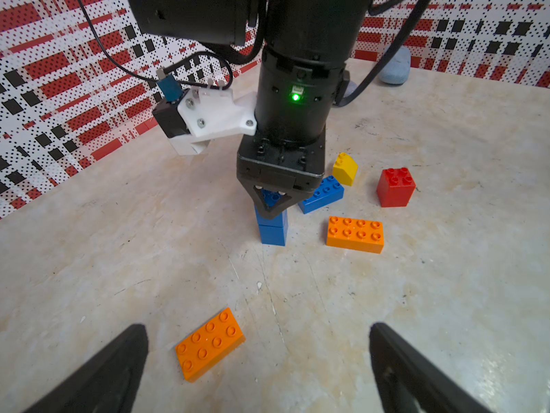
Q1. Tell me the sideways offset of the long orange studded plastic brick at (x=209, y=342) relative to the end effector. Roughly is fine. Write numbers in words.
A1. Five centimetres left.

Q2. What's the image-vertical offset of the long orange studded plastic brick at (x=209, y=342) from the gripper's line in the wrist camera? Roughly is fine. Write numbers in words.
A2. Thirteen centimetres down.

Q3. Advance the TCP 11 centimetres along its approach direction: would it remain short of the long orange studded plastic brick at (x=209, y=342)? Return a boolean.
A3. False

